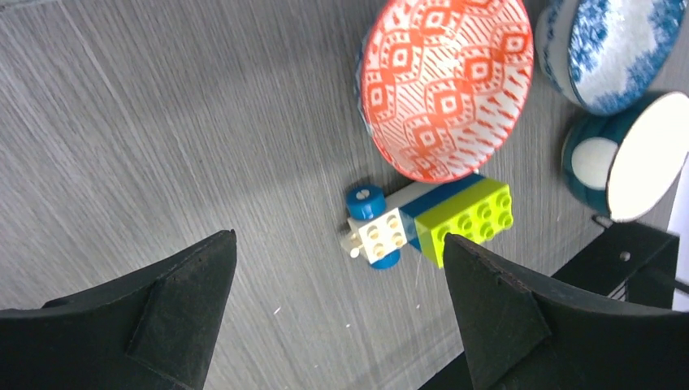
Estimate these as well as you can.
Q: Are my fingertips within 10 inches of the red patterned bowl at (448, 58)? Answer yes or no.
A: Yes.
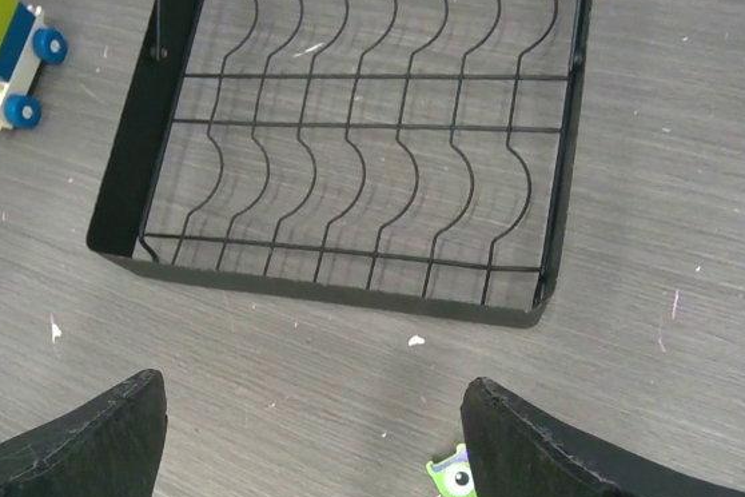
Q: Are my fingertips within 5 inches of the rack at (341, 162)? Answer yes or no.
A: No.
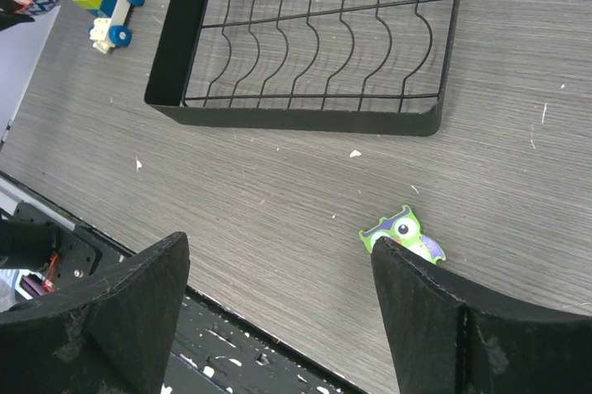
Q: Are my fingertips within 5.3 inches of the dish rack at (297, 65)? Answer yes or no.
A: No.
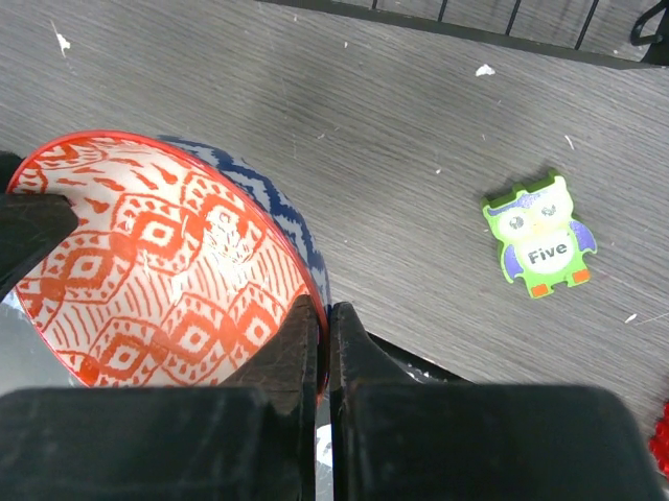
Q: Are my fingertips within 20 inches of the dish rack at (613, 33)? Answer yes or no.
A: Yes.
